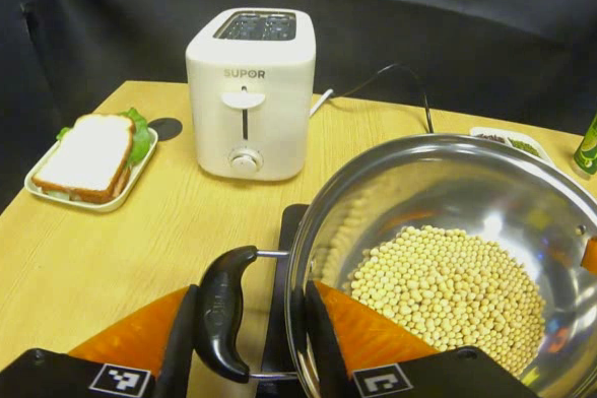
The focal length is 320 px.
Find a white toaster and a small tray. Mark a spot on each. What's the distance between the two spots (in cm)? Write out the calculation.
White toaster: at (252, 49), depth ≈ 29.4 cm
Small tray: at (58, 198), depth ≈ 37.5 cm
Difference in the image plane ≈ 32.0 cm
Depth difference = 37.5 - 29.4 = 8.1 cm
Distance = √(difference in the image plane² + depth difference²) = √(32.0² + 8.1²) = 33.0 cm
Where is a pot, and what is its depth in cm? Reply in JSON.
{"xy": [447, 181], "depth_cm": 22.8}
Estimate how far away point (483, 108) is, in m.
0.64
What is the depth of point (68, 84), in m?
0.67
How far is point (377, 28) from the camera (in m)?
0.57
